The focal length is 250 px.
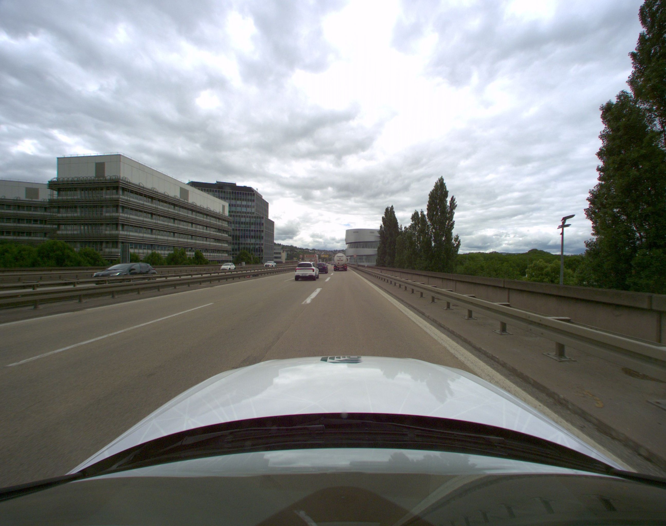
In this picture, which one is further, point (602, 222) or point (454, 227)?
point (454, 227)

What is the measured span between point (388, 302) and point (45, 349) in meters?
8.80

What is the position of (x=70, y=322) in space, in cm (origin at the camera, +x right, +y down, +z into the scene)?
(-699, 159, 653)

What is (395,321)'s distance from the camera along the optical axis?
20.9ft

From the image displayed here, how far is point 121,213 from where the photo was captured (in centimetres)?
6014

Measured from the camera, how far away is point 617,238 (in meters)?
12.0

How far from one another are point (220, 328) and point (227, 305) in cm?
346

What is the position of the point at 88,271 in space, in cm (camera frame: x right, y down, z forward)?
(-2354, 97, 2348)

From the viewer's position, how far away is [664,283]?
10.4 metres

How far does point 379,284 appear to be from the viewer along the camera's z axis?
16.5 metres

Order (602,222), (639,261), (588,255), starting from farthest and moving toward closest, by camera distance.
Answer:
(588,255), (602,222), (639,261)

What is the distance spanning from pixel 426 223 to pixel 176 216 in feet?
248

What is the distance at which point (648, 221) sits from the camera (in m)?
10.9

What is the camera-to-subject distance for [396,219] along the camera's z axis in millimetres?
70188

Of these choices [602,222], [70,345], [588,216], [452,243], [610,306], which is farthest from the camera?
[452,243]

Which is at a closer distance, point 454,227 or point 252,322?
point 252,322

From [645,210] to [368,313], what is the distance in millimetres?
13176

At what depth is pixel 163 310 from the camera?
331 inches

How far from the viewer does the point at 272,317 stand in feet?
23.3

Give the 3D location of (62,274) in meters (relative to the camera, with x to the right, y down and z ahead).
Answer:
(-23.71, 1.11, 21.48)

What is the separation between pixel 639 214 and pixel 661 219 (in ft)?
2.74

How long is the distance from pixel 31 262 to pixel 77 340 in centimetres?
3758

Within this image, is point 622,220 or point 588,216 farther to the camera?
point 588,216
